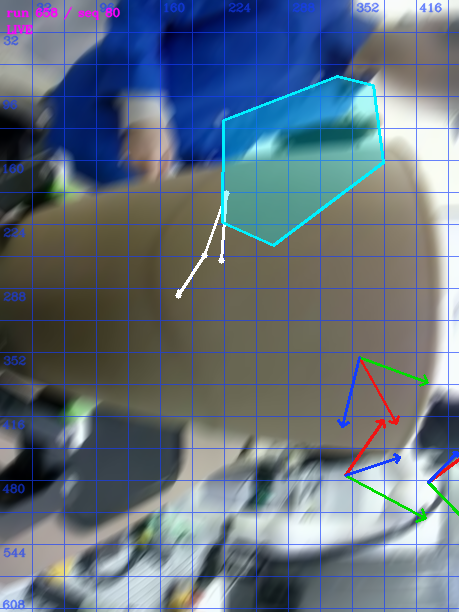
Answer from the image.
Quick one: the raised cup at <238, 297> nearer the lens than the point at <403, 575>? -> yes
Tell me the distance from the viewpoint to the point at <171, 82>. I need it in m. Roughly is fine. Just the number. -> 0.51
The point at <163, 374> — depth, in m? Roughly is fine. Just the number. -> 0.07
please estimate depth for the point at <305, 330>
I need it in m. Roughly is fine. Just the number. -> 0.06
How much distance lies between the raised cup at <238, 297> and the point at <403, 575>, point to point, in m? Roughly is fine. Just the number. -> 3.55
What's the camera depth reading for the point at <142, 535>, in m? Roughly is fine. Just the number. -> 0.71
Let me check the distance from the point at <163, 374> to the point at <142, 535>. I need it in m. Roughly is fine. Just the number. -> 0.88
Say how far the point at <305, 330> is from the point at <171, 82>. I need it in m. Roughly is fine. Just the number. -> 0.59
